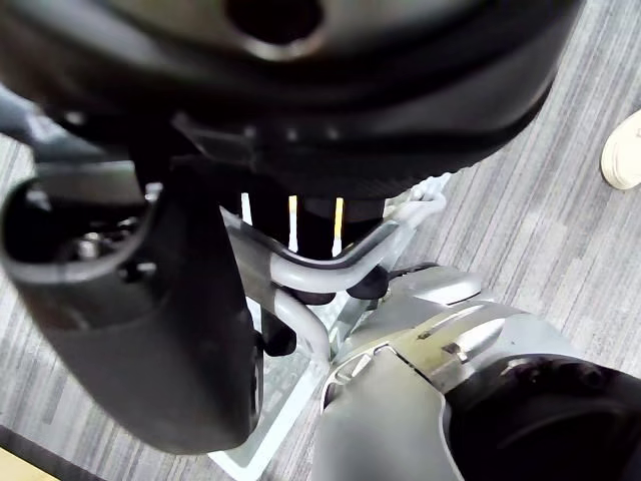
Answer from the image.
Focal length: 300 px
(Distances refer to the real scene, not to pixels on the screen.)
How far is point <541, 400> away from point <555, 302>? About 59.8 cm.
Point <377, 433> or point <489, 287>: which one is nearer the camera? Point <377, 433>.
Compare the depth of point <582, 68> and point <619, 416>. Which is farther? Point <582, 68>.
Where along the depth axis is point <555, 302>, counting from the camera? About 61.6 cm.
